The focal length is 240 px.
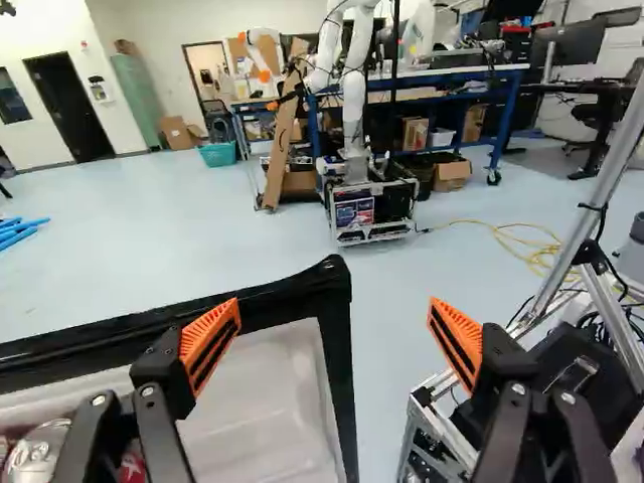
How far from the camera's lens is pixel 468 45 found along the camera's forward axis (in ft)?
6.769

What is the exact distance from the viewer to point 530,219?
1815mm

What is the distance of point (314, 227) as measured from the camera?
6.452 ft

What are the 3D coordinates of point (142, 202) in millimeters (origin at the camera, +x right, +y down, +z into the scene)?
(-2237, -569, 2822)

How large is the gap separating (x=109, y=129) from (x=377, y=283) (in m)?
6.752

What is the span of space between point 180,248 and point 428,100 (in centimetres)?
233.3

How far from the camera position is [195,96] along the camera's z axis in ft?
17.816

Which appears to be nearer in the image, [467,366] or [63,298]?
[467,366]

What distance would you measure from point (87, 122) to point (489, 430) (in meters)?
7.546

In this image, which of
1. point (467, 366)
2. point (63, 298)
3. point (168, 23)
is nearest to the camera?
point (467, 366)

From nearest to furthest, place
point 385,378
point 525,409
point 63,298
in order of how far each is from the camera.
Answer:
point 525,409 → point 385,378 → point 63,298

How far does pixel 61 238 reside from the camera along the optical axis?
7.143ft

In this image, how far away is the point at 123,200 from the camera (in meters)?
2.938

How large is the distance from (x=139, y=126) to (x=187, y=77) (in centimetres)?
149.7

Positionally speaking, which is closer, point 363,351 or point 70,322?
point 363,351

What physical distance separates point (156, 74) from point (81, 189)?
127.86 inches

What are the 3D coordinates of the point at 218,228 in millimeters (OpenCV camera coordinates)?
(-983, -191, 2097)

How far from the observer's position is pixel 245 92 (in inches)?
173.70

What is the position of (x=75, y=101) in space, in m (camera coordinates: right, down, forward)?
(-5.141, -3.015, 4.635)

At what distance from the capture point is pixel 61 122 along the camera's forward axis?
470.9cm

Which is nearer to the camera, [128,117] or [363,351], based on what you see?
[363,351]

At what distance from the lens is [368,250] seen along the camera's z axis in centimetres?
164.8

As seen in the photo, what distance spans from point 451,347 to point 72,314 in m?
1.988
